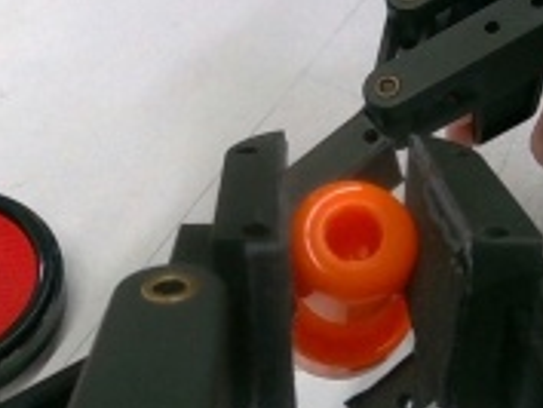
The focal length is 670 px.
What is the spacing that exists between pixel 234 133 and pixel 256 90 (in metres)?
0.027

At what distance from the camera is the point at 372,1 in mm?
332

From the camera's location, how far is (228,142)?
0.836 feet

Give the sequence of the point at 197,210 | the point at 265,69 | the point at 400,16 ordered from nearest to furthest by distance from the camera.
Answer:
1. the point at 400,16
2. the point at 197,210
3. the point at 265,69

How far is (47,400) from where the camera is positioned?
3.02 inches

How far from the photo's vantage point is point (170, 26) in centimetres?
29.7

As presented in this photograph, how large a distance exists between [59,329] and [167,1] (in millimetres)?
171

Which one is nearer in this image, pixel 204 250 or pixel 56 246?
pixel 204 250

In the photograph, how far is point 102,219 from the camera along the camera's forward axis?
0.223 meters

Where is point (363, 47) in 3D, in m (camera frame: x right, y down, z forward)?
(0.042, -0.071, 0.307)

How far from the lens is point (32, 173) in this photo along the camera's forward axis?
0.232m

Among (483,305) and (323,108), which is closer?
(483,305)

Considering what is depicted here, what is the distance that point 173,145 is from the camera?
0.249m

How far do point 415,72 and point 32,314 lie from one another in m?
0.119

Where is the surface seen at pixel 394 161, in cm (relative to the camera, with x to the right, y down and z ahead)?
(2.7, -0.9, 14.7)

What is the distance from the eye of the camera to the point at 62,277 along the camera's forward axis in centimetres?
19.3

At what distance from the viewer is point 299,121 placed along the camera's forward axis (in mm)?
268

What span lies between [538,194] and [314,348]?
183 mm

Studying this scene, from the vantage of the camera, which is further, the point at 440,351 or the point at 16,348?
the point at 16,348

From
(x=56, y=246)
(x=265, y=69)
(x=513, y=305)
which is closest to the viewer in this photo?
(x=513, y=305)

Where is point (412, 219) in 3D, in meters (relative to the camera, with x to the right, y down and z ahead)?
(0.022, 0.002, 0.103)

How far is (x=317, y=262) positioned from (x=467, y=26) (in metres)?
0.070

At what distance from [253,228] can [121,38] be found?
0.221 metres
